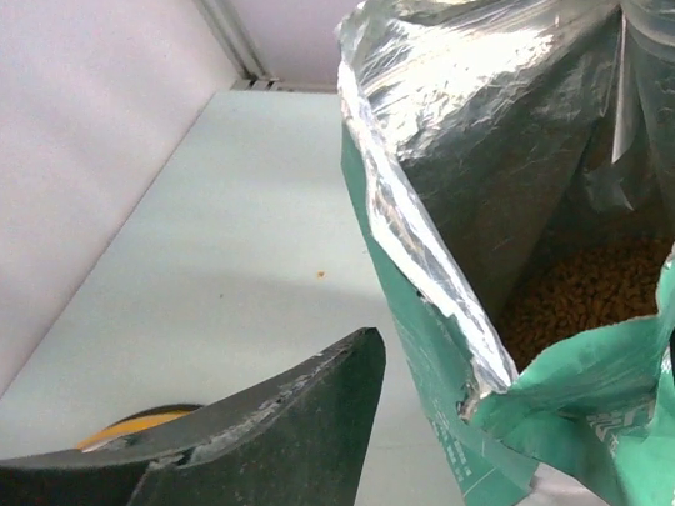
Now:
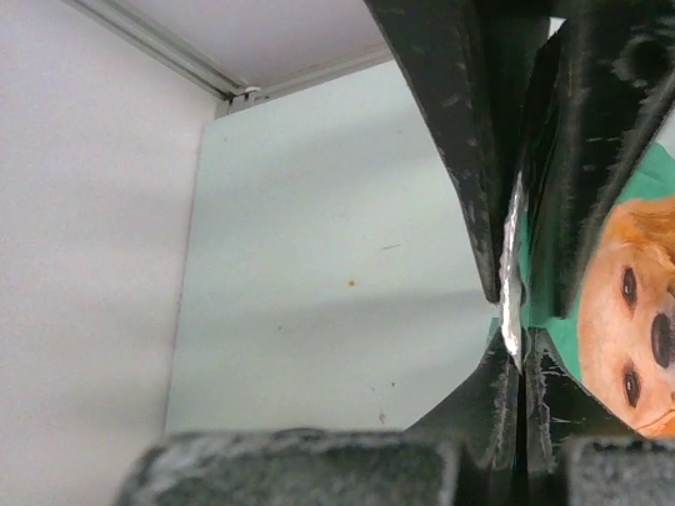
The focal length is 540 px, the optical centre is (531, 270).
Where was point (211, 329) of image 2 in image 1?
[138, 276]
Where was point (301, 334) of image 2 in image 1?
[243, 307]
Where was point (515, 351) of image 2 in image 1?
moved
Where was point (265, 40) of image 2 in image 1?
[315, 42]
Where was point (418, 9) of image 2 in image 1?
moved
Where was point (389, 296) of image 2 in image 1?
[356, 296]
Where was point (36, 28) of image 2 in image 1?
out of view
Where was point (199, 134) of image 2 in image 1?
[209, 96]
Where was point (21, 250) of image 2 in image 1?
out of view
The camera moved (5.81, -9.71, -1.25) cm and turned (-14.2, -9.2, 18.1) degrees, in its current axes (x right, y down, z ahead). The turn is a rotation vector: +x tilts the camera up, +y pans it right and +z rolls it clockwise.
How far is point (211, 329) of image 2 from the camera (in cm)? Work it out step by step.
In image 1: (138, 276)
Lens distortion: small
With the camera's turn undone = (138, 276) rotated by (14.2, 9.2, -18.1) degrees = (255, 247)
Disparity in y = 247 - 329 = -82 px
Pixels from centre = 247 - 270 = -23 px
Depth = (focal length × move down - pixels from centre × move ahead) / disparity = (540 × (-9.71) - (-23) × (-1.25)) / (-82) = (-5243.4 - 28.75) / (-82) = -5272.15 / (-82) = 64.3 cm
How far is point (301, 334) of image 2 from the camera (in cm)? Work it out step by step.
In image 1: (243, 307)
Lens distortion: small
With the camera's turn undone = (243, 307) rotated by (14.2, 9.2, -18.1) degrees = (350, 245)
Disparity in y = 245 - 334 = -89 px
Pixels from centre = 245 - 270 = -25 px
Depth = (focal length × move down - pixels from centre × move ahead) / disparity = (540 × (-9.71) - (-25) × (-1.25)) / (-89) = (-5243.4 - 31.25) / (-89) = -5274.65 / (-89) = 59.3 cm
